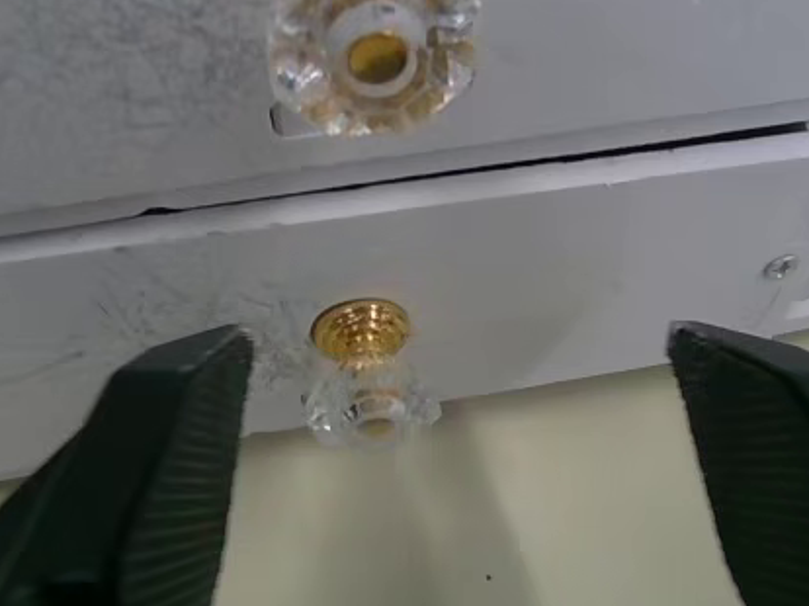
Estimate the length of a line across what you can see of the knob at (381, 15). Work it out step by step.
Real size ≈ 1.7 cm
Endpoints: (273, 8), (474, 21)
Apparent size = √((474 - 273)² + (21 - 8)²) = 201 px
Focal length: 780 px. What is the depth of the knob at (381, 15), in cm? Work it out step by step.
Depth = focal length × real size / apparent size = 780 × 1.7 / 201 = 6.6 cm
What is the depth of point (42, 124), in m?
0.079
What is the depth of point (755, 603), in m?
0.075
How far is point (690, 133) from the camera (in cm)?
9.8
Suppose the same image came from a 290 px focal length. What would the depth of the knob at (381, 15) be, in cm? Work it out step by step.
Depth = focal length × real size / apparent size = 290 × 1.7 / 201 = 2.5 cm
